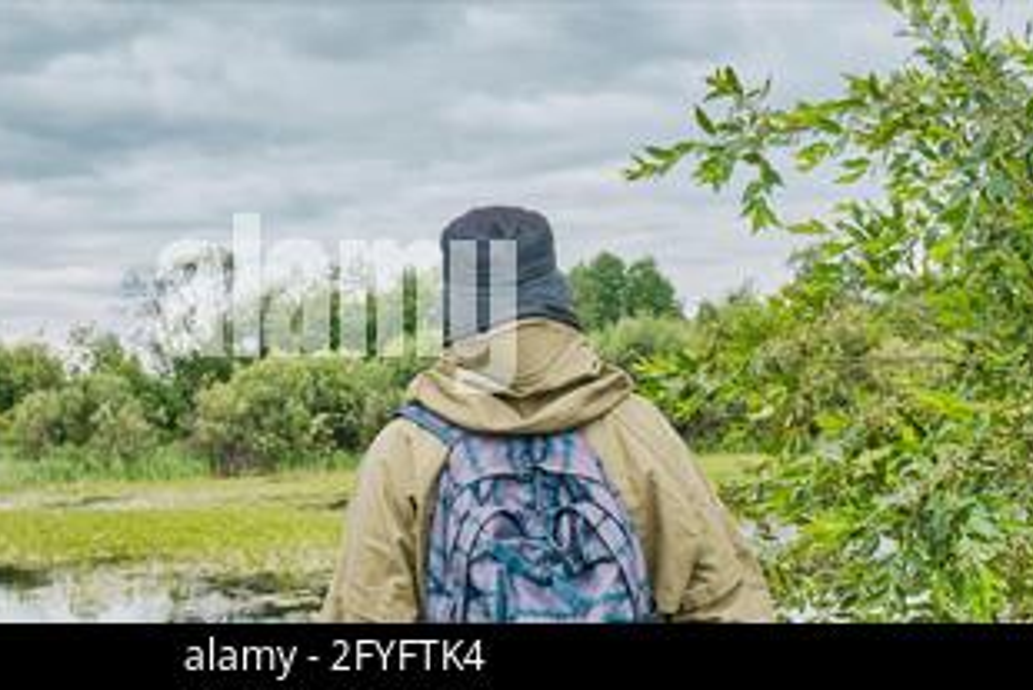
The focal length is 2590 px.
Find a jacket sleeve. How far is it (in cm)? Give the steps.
Location: (681, 521)
Edges: (618, 411), (738, 621)
Size in the image = sqrt((738 - 618)^2 + (621 - 411)^2) = 242 px
True size ≈ 36.7 cm
Depth = focal length * true size / size in the image = 2590 * 36.7 / 242 = 392.8 cm
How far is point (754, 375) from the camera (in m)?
5.036
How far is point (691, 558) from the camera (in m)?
3.940
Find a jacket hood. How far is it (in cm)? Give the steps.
Location: (521, 381)
Edges: (411, 385), (628, 378)
Size in the image = sqrt((628 - 411)^2 + (385 - 378)^2) = 217 px
True size ≈ 32.5 cm
Depth = focal length * true size / size in the image = 2590 * 32.5 / 217 = 387.9 cm
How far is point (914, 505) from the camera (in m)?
4.280
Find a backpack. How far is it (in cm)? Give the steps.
Location: (528, 531)
Edges: (401, 415), (651, 618)
Size in the image = sqrt((651 - 401)^2 + (618 - 415)^2) = 322 px
True size ≈ 48.0 cm
Depth = focal length * true size / size in the image = 2590 * 48.0 / 322 = 386.1 cm
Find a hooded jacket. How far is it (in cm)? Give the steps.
Location: (541, 405)
Edges: (364, 461), (728, 511)
Size in the image = sqrt((728 - 364)^2 + (511 - 461)^2) = 367 px
True size ≈ 55.2 cm
Depth = focal length * true size / size in the image = 2590 * 55.2 / 367 = 389.6 cm
